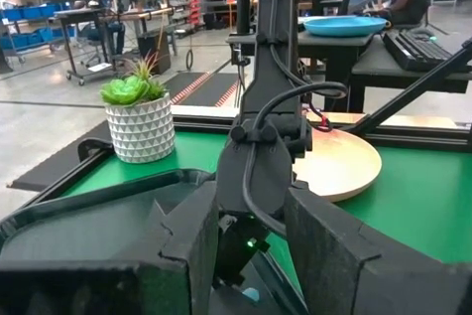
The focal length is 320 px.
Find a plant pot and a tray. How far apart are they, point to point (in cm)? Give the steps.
Plant pot: pixel (141, 122), depth ~ 64.4 cm
Tray: pixel (81, 227), depth ~ 51.0 cm
Difference across the image ~ 18.4 cm
Depth difference = 64.4 - 51.0 = 13.4 cm
Straight-line distance = sqrt(difference across the image**2 + depth difference**2) = sqrt(18.4**2 + 13.4**2) = 22.8 cm
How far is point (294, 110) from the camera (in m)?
0.34
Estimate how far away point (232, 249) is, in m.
0.31
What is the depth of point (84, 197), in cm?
55.2
